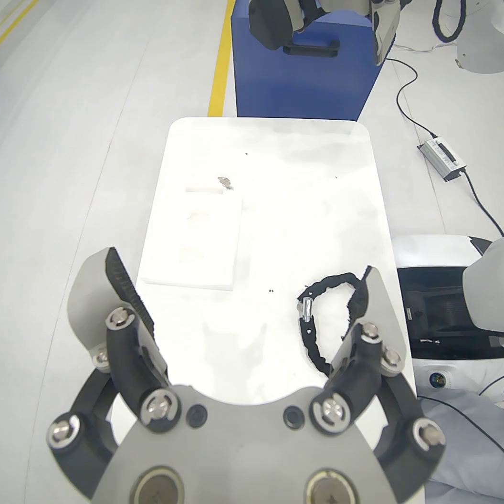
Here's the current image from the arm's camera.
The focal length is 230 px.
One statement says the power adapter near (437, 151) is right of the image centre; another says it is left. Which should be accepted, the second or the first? The first
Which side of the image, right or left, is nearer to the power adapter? Right
